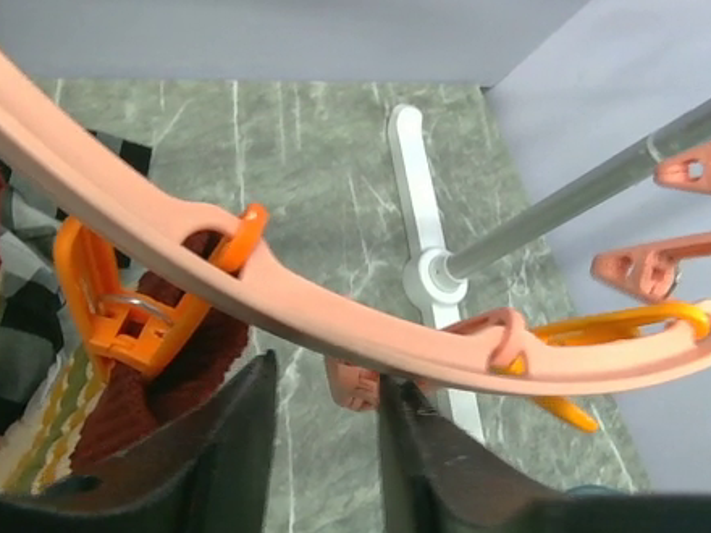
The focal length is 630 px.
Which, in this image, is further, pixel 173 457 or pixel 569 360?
pixel 569 360

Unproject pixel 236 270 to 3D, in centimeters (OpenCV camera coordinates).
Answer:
(-2.2, 0.1, 12.0)

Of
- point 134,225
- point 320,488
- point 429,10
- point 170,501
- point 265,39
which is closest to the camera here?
point 170,501

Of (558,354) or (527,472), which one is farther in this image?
(527,472)

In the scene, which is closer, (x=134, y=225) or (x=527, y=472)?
(x=134, y=225)

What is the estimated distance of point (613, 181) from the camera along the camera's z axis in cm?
42.5

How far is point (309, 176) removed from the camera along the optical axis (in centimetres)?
58.3

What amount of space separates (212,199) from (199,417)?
0.436 m

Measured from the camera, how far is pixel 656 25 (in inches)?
24.88

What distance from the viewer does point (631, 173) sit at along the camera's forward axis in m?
0.416

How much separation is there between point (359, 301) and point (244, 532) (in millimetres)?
466

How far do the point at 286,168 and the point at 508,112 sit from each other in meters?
0.345

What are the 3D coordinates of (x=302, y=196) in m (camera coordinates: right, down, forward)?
(-0.047, -0.062, 0.571)

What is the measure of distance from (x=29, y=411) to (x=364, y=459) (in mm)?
250

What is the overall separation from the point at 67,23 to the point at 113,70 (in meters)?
0.062

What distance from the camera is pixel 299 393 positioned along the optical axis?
0.494m

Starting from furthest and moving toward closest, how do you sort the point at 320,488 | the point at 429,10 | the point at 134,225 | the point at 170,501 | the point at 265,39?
1. the point at 429,10
2. the point at 265,39
3. the point at 320,488
4. the point at 134,225
5. the point at 170,501

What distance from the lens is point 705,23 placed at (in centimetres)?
59.7

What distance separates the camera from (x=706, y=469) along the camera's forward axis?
642mm

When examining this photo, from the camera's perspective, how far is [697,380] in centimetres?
64.0

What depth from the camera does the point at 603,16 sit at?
674 millimetres

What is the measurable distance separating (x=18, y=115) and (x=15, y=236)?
36.4cm

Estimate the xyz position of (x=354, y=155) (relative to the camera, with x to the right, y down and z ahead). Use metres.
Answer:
(-0.001, -0.107, 0.622)
